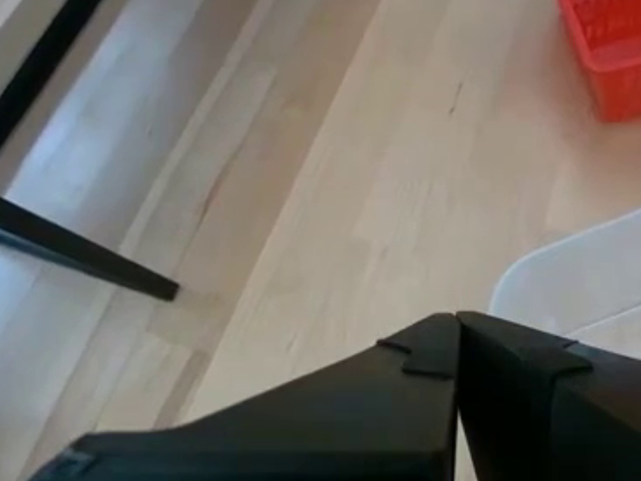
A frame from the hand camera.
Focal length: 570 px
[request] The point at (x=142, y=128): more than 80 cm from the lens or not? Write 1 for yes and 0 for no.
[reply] 0
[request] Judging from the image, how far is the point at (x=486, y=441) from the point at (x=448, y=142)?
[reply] approx. 24.4 cm
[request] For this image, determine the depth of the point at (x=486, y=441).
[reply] approx. 7.5 cm
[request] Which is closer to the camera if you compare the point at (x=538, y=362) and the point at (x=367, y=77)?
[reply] the point at (x=538, y=362)
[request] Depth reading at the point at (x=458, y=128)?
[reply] approx. 30.3 cm
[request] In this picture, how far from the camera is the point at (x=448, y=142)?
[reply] approx. 30.1 cm
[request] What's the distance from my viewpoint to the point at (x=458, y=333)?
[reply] approx. 8.9 cm
